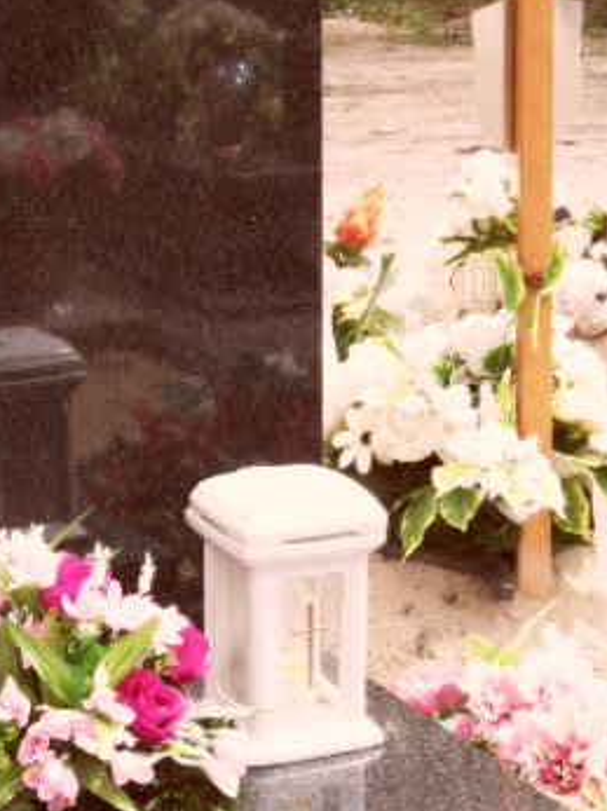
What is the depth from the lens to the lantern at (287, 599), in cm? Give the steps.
Opposite edges: (281, 465), (315, 763)
Actual size parallel to the image plane ≈ 29.5 cm
Apparent size = sqrt((315 - 281)^2 + (763 - 465)^2) = 300 px
Focal length ≈ 2220 px
Depth = focal length * actual size / apparent size = 2220 * 29.5 / 300 = 218.3 cm
